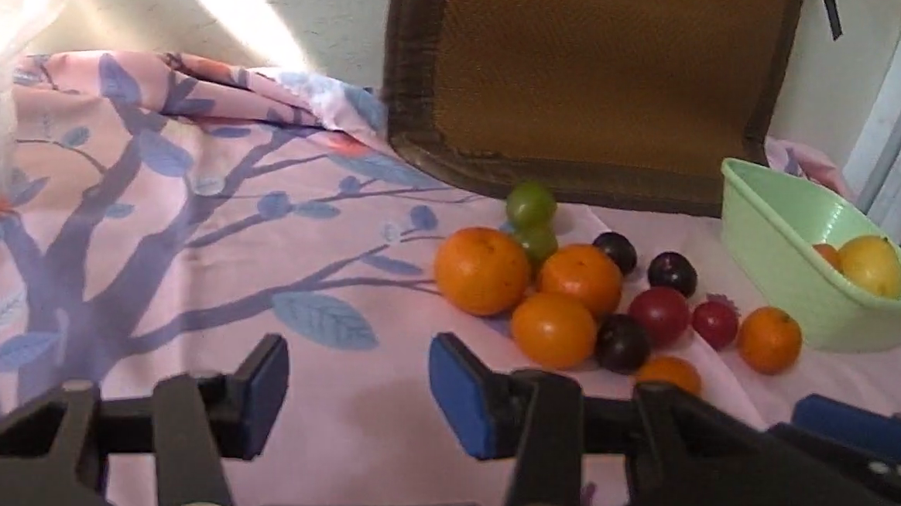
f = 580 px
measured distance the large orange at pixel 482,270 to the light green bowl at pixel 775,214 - 21.2 cm
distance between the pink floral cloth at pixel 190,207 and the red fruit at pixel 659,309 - 22.5 cm
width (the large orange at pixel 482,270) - 4.1 cm
